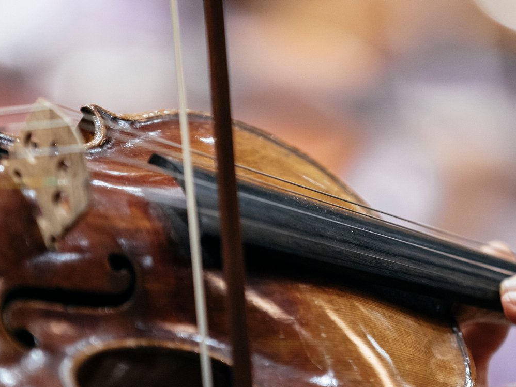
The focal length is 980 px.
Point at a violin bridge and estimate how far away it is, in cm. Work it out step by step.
Position in the image: (50, 169)
Endpoints: (38, 101), (56, 244)
Apparent size = sqrt((56 - 38)^2 + (244 - 101)^2) = 144 px
Actual size ≈ 3.8 cm
Depth = focal length * actual size / apparent size = 980 * 3.8 / 144 = 25.9 cm
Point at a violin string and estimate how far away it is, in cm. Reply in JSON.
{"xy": [346, 201], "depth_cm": 34.5}
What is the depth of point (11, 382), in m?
0.232
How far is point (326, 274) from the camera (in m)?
0.310
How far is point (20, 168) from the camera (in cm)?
26.9
